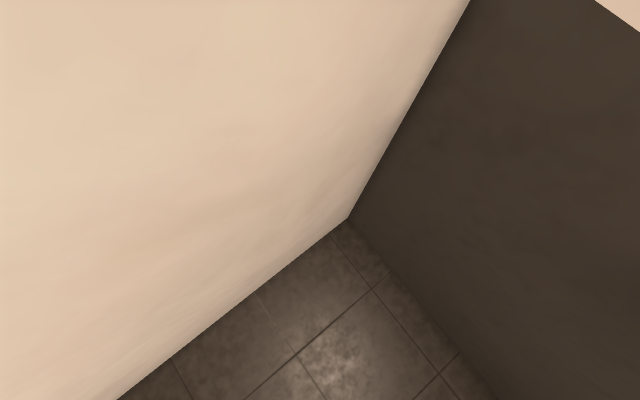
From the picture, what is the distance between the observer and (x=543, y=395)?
29.51 inches

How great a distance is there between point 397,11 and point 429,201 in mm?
467

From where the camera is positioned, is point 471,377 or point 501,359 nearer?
point 501,359

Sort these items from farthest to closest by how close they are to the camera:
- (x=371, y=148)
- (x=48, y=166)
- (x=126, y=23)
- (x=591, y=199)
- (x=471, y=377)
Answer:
(x=471, y=377) → (x=371, y=148) → (x=591, y=199) → (x=48, y=166) → (x=126, y=23)

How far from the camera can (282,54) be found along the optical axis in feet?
0.549

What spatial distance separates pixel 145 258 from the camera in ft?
0.880

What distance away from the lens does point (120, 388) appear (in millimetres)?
947

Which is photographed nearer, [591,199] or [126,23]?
[126,23]

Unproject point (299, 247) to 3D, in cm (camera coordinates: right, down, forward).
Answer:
(-8.6, 19.9, 106.5)

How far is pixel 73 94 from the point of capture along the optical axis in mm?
109

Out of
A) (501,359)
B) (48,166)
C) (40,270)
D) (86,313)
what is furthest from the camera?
(501,359)

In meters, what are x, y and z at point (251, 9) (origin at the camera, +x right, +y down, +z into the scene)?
(-0.035, -0.097, 0.130)

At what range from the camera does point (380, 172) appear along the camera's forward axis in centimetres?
72.3

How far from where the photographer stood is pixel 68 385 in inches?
18.22

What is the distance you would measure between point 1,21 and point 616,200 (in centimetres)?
47.9

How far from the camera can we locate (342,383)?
1.187m

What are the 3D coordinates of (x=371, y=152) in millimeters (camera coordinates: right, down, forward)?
(111, -102, 548)

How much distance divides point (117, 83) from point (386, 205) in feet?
2.582

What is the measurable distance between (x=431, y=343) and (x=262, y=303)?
84.9 cm

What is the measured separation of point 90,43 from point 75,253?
0.543ft

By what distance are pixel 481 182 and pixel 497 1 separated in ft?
0.854

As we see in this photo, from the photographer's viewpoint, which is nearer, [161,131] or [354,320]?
[161,131]

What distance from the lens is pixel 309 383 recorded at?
1185 mm
